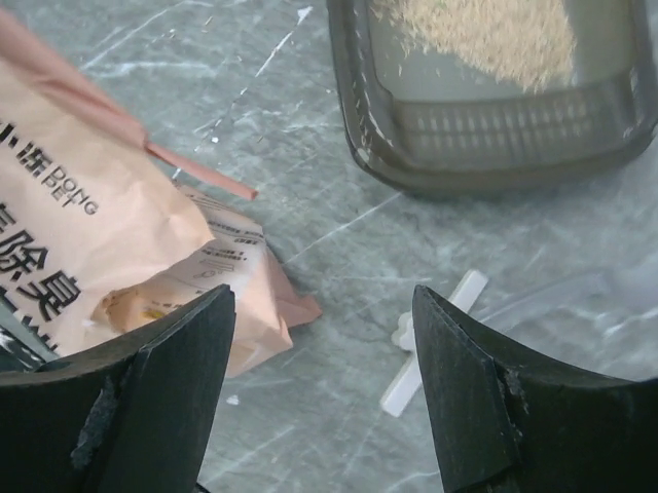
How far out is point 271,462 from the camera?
350 millimetres

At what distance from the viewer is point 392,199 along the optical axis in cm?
38.5

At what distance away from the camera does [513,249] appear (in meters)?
0.379

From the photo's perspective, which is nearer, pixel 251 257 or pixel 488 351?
pixel 488 351

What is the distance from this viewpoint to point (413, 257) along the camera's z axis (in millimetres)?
377

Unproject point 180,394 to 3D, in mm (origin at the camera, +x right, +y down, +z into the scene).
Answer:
(-38, 37, 98)

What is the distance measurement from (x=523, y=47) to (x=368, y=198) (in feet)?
0.721

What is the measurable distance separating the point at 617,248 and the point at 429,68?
9.86 inches

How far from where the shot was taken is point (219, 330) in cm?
12.8

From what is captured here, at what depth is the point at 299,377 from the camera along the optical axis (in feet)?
1.183

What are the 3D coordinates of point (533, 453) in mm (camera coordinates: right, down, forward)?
(30, 32, 60)

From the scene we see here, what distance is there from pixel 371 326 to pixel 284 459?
0.138 m

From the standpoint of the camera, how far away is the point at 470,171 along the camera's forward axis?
1.019 feet

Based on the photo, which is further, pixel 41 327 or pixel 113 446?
pixel 41 327

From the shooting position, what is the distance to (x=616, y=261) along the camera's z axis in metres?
0.378

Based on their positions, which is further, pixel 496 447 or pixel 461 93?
pixel 461 93

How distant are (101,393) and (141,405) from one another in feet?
0.049
